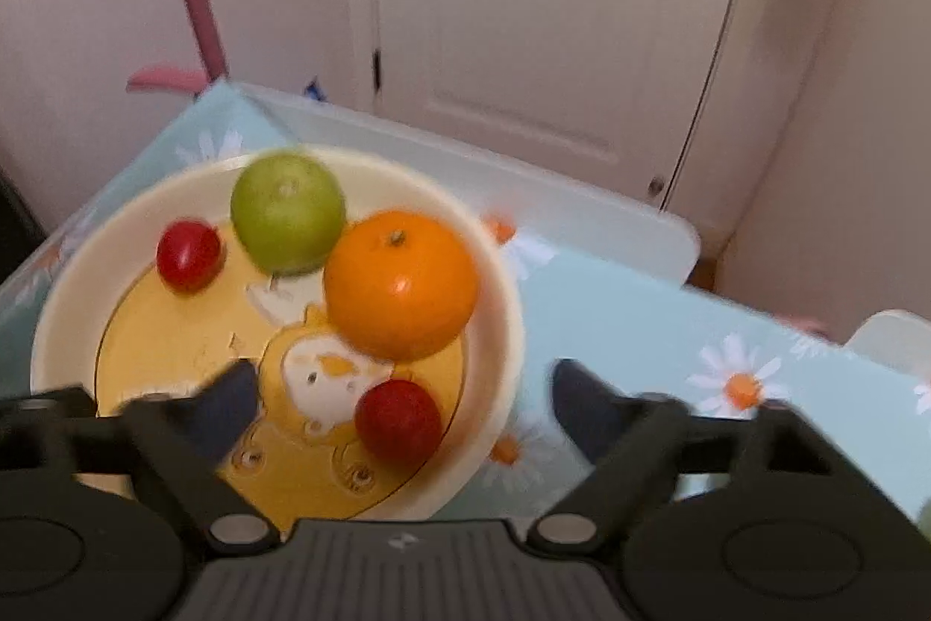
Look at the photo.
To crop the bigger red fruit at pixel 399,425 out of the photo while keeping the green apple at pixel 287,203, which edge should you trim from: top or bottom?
bottom
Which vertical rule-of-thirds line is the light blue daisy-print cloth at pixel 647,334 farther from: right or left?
left
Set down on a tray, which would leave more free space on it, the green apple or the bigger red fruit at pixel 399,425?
the bigger red fruit
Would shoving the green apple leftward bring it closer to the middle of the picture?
no
